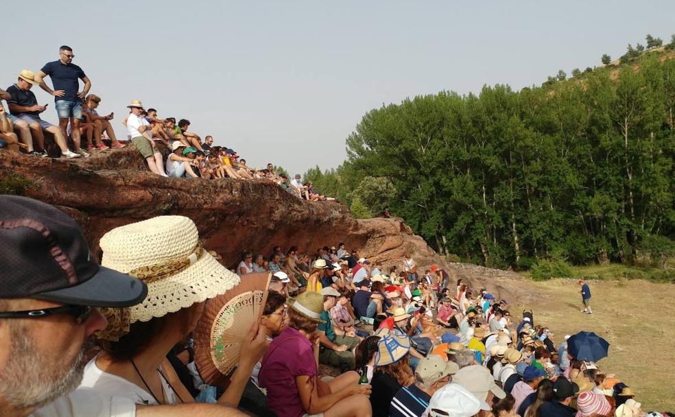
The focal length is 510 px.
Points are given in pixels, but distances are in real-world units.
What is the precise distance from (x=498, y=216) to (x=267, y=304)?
3561 cm

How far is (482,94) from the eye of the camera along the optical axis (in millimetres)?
38531

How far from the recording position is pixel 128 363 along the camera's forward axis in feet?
6.76

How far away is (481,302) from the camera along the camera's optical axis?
56.7 ft

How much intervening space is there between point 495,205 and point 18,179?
119 feet

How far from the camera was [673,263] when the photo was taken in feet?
103

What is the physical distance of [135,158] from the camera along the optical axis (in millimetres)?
11461

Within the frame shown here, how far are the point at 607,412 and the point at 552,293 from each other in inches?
862

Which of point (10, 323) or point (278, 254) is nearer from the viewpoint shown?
point (10, 323)

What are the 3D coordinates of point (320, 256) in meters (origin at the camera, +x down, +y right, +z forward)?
(1.73, -0.60, 18.39)

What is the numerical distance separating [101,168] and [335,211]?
40.5 feet

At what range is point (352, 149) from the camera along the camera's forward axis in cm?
4631

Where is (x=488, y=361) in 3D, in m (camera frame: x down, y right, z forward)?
(2.53, 2.50, 8.52)

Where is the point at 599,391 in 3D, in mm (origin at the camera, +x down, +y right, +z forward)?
(2243, 3207, 6285)

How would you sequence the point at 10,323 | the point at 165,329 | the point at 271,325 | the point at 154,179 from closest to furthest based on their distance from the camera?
the point at 10,323 → the point at 165,329 → the point at 271,325 → the point at 154,179

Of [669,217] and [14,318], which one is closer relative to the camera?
[14,318]

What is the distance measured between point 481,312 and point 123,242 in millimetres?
14862

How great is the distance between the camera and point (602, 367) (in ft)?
45.9

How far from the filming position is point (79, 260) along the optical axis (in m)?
1.18

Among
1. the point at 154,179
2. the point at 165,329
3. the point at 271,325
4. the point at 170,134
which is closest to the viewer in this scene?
the point at 165,329

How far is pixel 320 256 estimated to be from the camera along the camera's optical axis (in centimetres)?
1861

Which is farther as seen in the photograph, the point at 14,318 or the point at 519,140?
the point at 519,140

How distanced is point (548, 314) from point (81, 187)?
62.9ft
